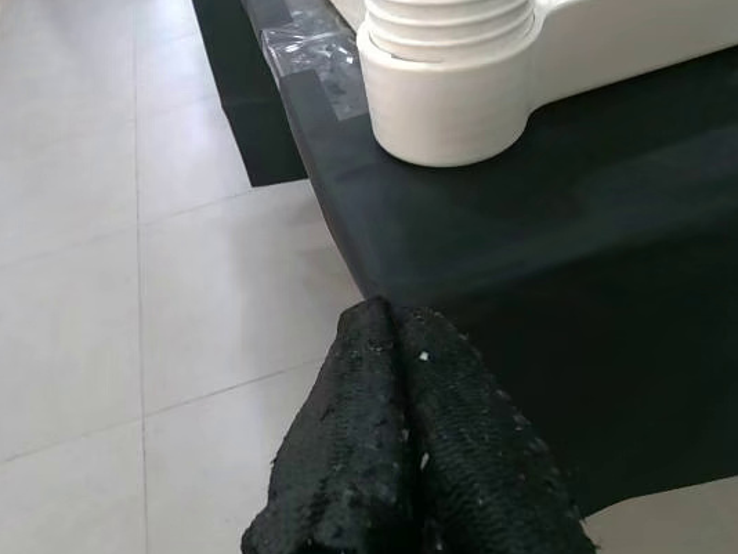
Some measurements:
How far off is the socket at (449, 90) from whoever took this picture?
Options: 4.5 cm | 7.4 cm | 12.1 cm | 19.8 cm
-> 19.8 cm
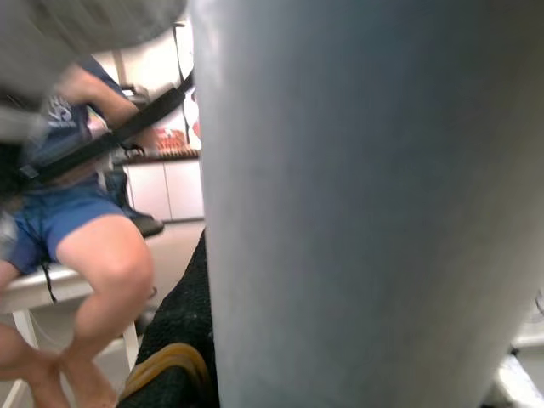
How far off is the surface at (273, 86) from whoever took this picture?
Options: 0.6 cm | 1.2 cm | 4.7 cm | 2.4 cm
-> 4.7 cm
